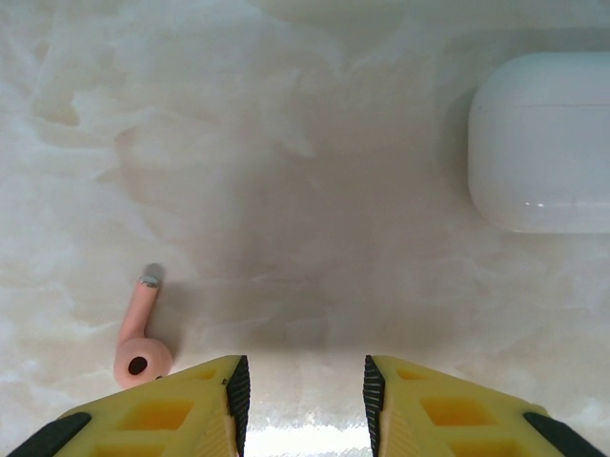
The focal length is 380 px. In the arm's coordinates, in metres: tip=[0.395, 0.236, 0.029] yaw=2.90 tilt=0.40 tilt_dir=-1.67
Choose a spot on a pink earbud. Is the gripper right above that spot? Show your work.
Pink earbud: at (140, 335)
Spot straight below the gripper: (311, 346)
Gap right in the picture ≈ -0.051 m
Gap up in the picture ≈ 0.004 m
Picture right, in the arm's axes = (cos(yaw), sin(yaw)) = (cos(2.90), sin(2.90)) = (-0.971, 0.239)
Picture up, in the arm's axes = (-sin(yaw), cos(yaw)) = (-0.239, -0.971)
Move = gap right * picture right + gap up * picture up = -0.051 * (-0.971, 0.239) + 0.004 * (-0.239, -0.971) = (0.049, -0.016) m
Goal = tip + move = (0.395, 0.236) + (0.049, -0.016) = (0.444, 0.220) m
Distance to move = sqrt(0.049^2 + (-0.016)^2) = 0.052 m
Lined up (within 0.02 m)? 0.052 >= 0.02, so no
